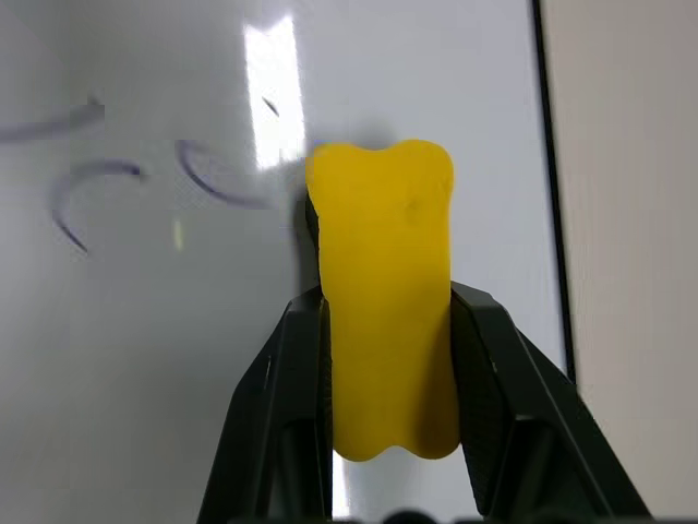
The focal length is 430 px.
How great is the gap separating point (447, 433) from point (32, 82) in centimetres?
11.7

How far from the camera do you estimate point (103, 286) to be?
99 mm

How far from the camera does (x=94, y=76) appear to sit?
0.10m

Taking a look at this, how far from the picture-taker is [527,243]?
12.8 cm

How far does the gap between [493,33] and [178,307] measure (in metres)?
0.12

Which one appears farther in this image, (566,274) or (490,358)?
(566,274)

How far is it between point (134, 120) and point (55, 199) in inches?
0.99

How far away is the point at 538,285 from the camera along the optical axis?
0.13 m

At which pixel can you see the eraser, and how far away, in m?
(382, 295), 0.088 m

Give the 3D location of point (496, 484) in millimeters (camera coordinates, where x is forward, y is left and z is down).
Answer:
(67, -24, 35)

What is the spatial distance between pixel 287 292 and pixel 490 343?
55 mm

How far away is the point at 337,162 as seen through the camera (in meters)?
0.09

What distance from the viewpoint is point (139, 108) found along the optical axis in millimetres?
101

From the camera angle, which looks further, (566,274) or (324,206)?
(566,274)

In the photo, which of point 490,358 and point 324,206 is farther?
point 324,206

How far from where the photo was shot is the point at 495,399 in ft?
0.22

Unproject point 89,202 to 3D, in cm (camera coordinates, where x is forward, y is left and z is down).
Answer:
(9.8, 5.8, -1.4)

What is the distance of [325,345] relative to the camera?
7.8cm
